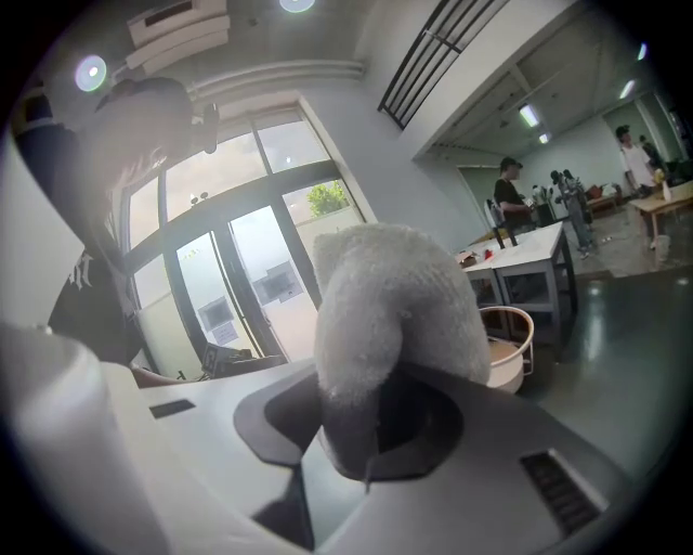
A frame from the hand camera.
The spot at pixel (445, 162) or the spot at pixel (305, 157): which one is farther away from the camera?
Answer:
spot at pixel (445, 162)
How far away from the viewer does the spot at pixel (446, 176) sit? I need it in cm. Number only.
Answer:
253
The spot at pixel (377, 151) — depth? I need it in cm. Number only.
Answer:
215
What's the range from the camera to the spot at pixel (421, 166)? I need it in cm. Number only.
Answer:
237
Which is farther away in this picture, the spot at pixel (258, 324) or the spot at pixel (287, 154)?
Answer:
spot at pixel (287, 154)
